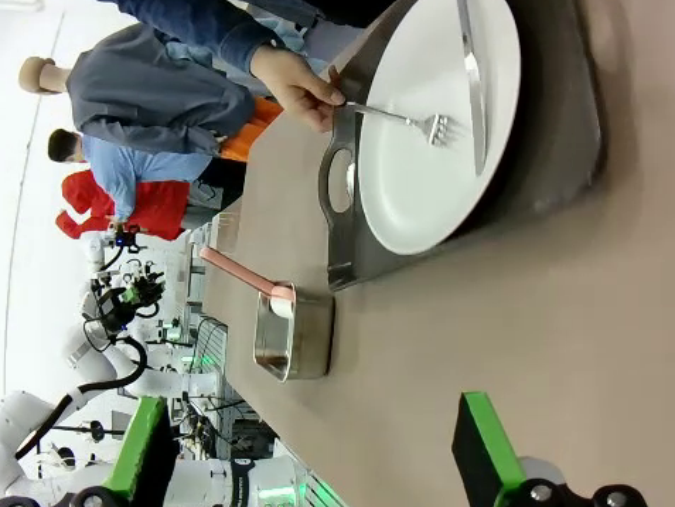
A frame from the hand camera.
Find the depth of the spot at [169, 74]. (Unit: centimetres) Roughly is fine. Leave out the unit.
179
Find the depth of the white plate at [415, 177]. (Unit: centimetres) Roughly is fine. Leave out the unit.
47
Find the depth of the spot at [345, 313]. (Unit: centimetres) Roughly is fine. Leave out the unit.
61
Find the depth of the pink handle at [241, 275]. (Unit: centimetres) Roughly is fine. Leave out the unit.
66
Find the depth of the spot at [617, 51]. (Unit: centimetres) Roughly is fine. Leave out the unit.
28
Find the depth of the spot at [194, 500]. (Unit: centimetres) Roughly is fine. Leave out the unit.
97
